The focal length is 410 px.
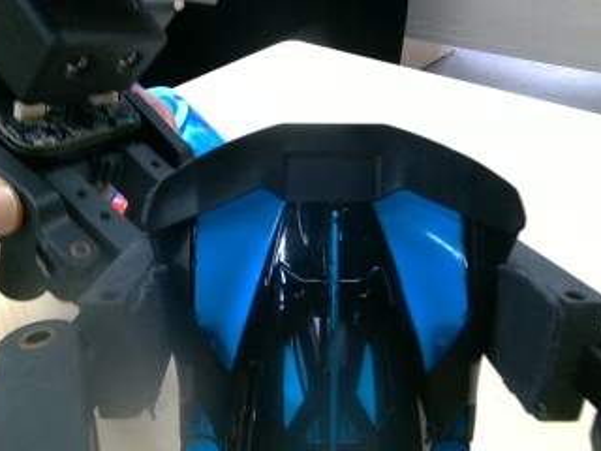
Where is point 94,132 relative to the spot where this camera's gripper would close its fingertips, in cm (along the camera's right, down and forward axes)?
(-7.1, -3.7, 1.8)

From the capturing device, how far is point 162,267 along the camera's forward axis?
7.4 centimetres

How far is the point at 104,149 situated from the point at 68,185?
24 mm

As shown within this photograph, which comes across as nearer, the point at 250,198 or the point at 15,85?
the point at 250,198

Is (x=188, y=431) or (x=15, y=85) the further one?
(x=15, y=85)

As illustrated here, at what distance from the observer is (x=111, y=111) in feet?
0.459

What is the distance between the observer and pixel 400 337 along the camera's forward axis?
0.078 metres

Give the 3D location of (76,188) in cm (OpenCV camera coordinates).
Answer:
(-6.8, -1.1, 12.1)

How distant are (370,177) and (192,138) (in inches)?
9.72

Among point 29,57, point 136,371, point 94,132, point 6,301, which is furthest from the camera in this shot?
point 6,301

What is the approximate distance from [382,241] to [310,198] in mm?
16

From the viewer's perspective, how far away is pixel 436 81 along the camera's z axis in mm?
485

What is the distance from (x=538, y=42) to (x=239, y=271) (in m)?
1.671

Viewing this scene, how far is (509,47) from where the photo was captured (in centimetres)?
147.1

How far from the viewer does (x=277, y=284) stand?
0.076 meters

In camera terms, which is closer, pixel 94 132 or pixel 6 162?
pixel 6 162

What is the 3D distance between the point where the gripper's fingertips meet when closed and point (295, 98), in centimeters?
41.8

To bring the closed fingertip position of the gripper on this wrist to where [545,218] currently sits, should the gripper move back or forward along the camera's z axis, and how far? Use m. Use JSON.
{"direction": "forward", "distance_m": 0.191}

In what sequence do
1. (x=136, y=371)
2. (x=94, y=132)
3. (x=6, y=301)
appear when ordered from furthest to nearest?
1. (x=6, y=301)
2. (x=94, y=132)
3. (x=136, y=371)

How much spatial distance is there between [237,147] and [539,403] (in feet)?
0.223

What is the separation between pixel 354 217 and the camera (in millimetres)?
75

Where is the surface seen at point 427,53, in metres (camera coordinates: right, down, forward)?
(0.544, -0.741, 1.774)

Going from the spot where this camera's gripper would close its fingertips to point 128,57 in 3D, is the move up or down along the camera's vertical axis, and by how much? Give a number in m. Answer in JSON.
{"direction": "up", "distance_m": 0.058}

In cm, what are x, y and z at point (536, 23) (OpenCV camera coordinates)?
(77.7, -66.8, 137.2)

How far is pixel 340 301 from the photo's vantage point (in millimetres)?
76

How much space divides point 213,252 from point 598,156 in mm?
385

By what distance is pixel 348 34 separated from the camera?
1.039m
